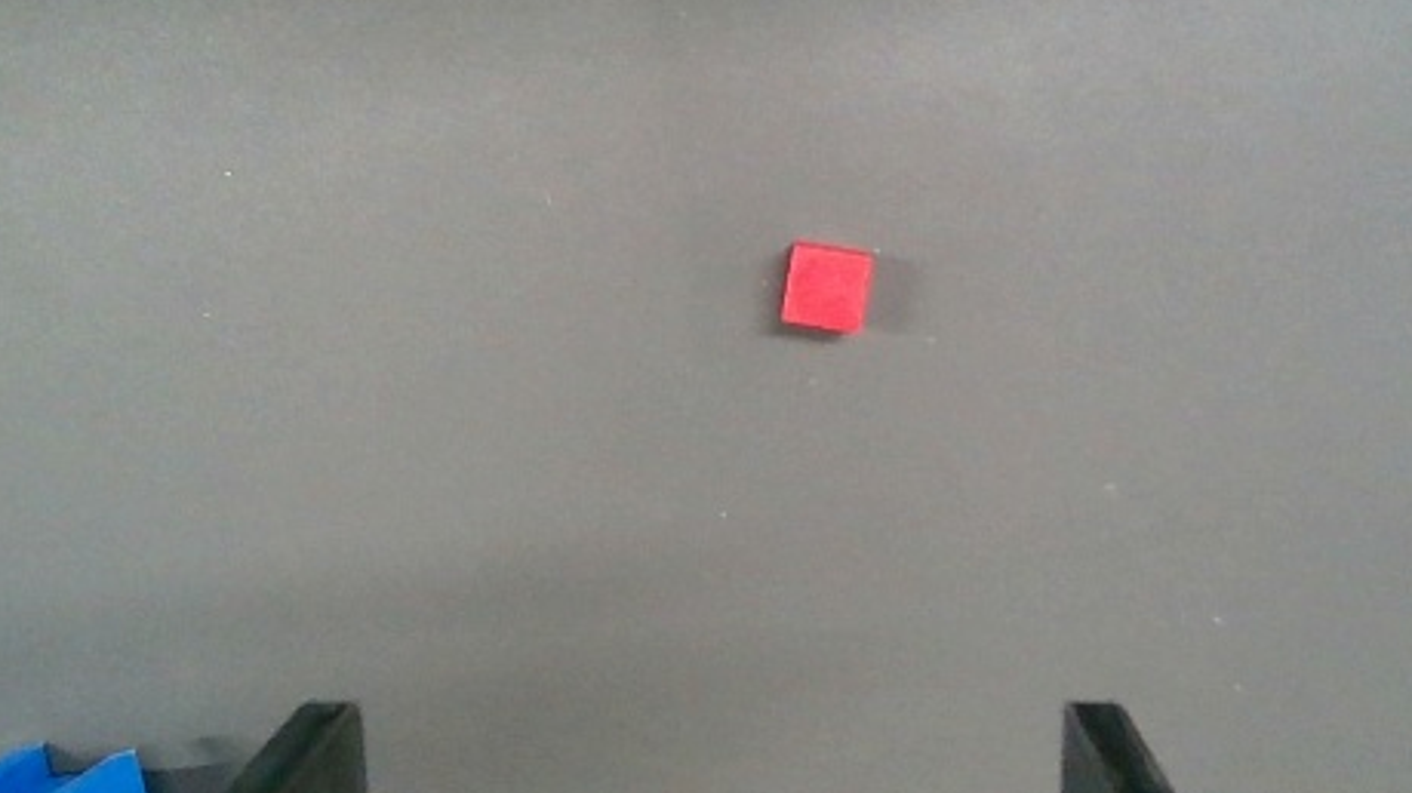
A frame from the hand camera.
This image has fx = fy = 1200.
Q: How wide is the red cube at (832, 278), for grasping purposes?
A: Roughly 3.9 cm.
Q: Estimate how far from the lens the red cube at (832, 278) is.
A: Roughly 54.7 cm.
